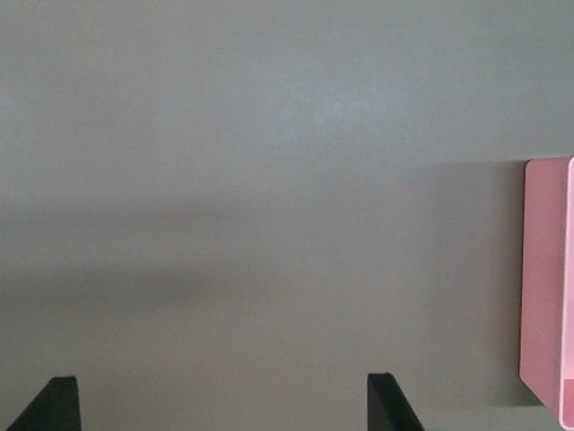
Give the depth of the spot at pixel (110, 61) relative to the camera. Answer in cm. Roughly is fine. 58 centimetres
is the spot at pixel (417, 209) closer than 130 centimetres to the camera yes
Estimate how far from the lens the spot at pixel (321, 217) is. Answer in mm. 628 millimetres
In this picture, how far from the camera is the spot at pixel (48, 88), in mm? 579 millimetres
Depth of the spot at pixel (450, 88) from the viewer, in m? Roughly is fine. 0.62 metres
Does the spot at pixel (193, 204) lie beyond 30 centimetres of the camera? yes
